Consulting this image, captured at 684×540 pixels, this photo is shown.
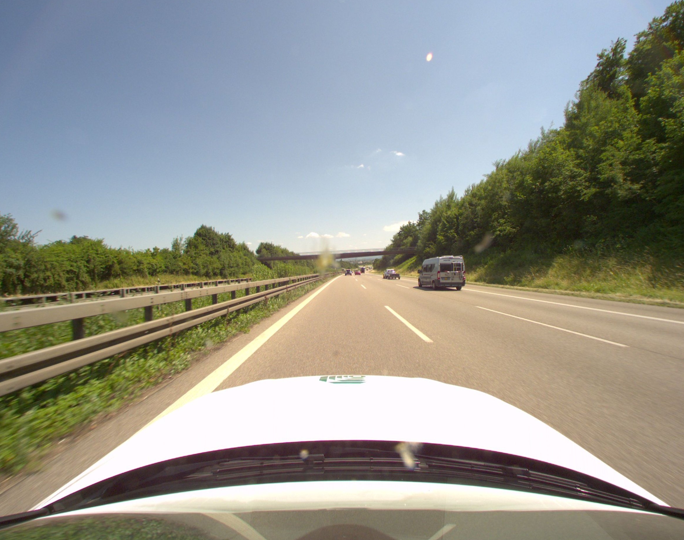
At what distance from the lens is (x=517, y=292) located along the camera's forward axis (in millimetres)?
17393

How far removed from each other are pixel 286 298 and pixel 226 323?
17.7 feet

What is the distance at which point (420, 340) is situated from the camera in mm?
5928

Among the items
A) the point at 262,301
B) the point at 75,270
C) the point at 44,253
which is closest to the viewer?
the point at 262,301

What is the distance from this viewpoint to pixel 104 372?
380 cm

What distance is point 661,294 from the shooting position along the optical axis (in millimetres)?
13824

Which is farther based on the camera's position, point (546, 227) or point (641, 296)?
point (546, 227)

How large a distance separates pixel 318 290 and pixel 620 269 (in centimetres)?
1931

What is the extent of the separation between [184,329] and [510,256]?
33.9 m

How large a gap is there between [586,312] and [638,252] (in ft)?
46.2

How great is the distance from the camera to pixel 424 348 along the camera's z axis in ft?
17.7

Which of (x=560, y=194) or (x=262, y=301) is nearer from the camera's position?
(x=262, y=301)

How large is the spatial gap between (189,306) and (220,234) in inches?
2523

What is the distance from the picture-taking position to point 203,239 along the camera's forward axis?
56.0 m

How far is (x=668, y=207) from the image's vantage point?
18.3m

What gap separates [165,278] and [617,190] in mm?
49757

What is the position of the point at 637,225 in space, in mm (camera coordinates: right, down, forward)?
(21172, -3152, 20614)

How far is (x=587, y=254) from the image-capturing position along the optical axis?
2105 centimetres

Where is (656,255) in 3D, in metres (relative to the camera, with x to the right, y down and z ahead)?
(18.72, -0.87, 17.14)

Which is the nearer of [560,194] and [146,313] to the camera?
[146,313]

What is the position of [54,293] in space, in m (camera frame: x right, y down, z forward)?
(-5.60, 0.45, 5.46)

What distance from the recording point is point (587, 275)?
63.8 feet

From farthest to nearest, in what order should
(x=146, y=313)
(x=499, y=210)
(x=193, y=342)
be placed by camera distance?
(x=499, y=210) > (x=146, y=313) > (x=193, y=342)
